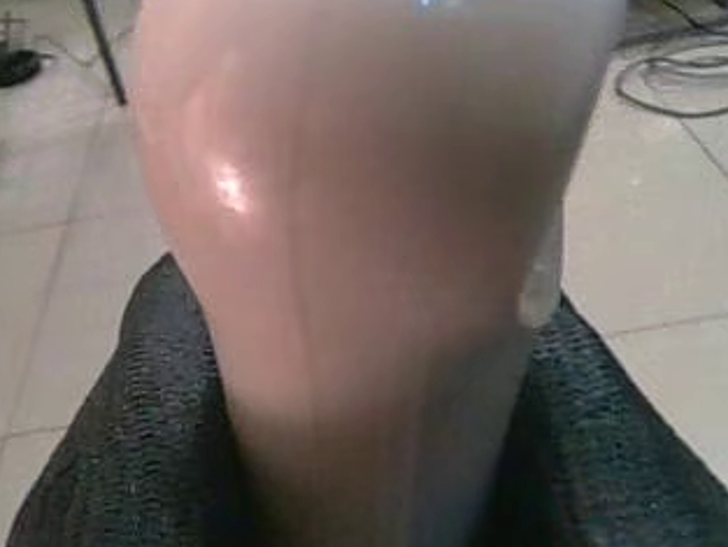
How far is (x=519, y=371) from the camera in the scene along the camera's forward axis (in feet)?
0.207

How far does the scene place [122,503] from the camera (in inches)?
2.44

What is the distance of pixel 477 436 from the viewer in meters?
0.064

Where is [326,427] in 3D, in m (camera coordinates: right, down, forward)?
(-0.002, 0.010, 0.059)

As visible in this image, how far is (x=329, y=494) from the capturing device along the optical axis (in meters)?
0.063

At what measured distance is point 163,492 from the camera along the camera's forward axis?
0.062 metres

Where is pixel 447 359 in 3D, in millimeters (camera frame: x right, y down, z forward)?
(5, 5, 59)

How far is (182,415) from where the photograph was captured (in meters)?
0.065

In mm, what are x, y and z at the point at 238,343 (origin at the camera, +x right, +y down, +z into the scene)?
(-8, 4, 59)

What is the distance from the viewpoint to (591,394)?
0.072 meters

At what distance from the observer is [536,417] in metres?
0.072

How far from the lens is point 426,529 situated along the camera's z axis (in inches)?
2.65
